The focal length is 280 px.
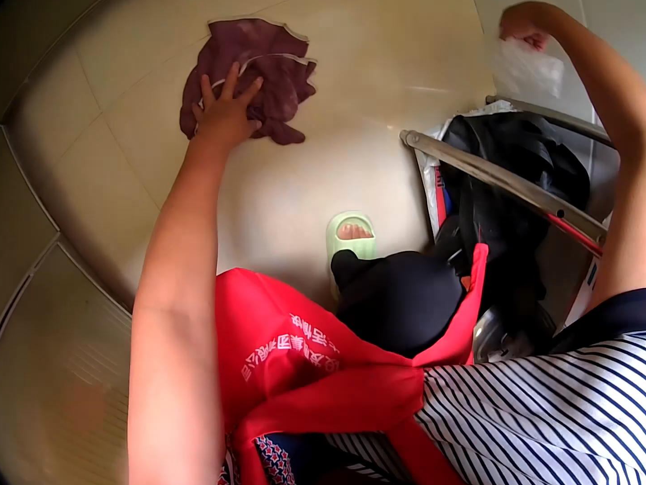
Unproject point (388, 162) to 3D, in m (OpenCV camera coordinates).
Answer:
(0.137, -0.170, 0.556)

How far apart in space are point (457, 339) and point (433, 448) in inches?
4.69

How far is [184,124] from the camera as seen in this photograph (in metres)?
0.401

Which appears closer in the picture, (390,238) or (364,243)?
(364,243)

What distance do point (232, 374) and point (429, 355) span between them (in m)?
0.290

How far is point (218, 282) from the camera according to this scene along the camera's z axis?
36.2cm

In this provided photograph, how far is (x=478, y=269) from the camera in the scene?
250 mm

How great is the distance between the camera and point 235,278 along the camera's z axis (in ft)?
1.202

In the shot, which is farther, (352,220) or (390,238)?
(390,238)

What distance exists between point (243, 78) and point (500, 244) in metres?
0.533

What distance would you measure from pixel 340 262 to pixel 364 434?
0.413 meters

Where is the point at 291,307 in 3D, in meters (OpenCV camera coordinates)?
(-0.047, 0.095, 0.400)

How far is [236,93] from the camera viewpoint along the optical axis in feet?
1.293

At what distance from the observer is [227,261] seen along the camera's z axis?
0.590 meters

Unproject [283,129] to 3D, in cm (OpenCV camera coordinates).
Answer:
(-7.1, -19.6, 45.1)

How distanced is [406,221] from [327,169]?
0.246 m

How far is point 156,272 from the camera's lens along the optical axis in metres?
0.218

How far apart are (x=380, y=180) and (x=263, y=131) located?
271 mm

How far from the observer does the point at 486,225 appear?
0.425 meters

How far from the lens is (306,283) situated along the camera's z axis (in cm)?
67.9
